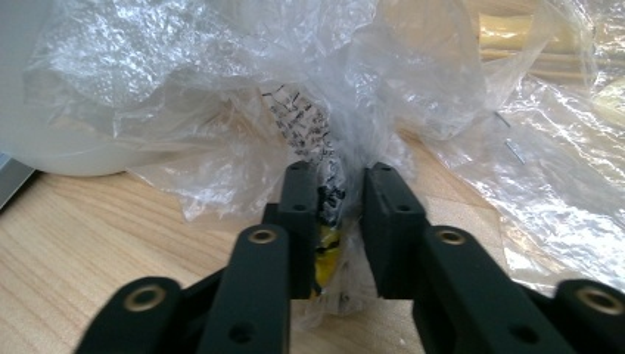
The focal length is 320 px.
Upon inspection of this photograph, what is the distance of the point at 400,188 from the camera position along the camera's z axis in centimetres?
8.5

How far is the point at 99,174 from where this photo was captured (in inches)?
5.04

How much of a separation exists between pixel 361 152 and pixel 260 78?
4.2 centimetres

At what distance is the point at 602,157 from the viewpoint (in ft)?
0.426

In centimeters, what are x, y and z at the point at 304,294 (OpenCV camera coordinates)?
(-0.2, 2.8, 7.6)

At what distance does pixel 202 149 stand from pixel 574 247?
0.137m

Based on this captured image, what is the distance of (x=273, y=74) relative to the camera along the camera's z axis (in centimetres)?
10.7

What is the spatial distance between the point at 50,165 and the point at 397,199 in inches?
4.89

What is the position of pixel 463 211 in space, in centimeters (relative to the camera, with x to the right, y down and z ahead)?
(5.8, 1.3, 12.2)

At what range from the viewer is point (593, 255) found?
0.110 meters

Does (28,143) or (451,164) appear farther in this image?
(451,164)

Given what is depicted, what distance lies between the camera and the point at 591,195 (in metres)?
0.122

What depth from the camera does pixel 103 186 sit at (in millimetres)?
130

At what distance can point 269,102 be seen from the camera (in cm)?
10.7

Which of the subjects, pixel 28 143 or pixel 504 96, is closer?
pixel 28 143

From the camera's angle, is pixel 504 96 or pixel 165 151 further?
pixel 504 96

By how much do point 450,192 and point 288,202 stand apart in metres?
0.078

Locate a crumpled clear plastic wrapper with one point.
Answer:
(317, 126)
